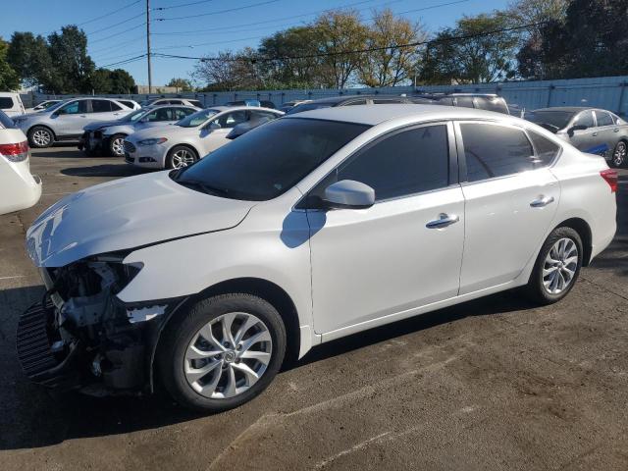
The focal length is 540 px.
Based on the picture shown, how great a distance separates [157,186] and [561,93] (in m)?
20.2

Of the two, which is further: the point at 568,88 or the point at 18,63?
the point at 18,63

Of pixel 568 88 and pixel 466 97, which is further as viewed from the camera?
pixel 568 88

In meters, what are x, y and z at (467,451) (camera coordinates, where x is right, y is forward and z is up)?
(0.79, 2.79, -1.11)

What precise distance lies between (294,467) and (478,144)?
2.61 m

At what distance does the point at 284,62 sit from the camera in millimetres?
65500

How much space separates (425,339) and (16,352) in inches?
113

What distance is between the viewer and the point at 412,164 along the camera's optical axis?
3.66 meters

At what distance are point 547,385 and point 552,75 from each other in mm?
41887

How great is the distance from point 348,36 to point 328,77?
511cm

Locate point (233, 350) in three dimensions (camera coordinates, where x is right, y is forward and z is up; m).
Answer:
(-0.45, 3.01, -0.64)

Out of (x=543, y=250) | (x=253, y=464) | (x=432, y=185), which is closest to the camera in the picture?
(x=253, y=464)

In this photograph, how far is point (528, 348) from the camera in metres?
3.91

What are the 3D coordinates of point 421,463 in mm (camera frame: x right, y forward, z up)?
(534, 2697, -1133)

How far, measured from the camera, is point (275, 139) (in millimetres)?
3994

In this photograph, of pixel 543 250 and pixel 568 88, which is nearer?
pixel 543 250

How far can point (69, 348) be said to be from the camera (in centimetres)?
282

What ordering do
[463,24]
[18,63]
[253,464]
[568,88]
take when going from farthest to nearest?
[18,63]
[463,24]
[568,88]
[253,464]

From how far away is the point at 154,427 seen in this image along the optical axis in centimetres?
295

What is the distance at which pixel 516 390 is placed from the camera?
3.37 m

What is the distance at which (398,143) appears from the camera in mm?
3650

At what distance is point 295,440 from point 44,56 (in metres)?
84.6

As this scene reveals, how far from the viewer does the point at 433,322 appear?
434 cm
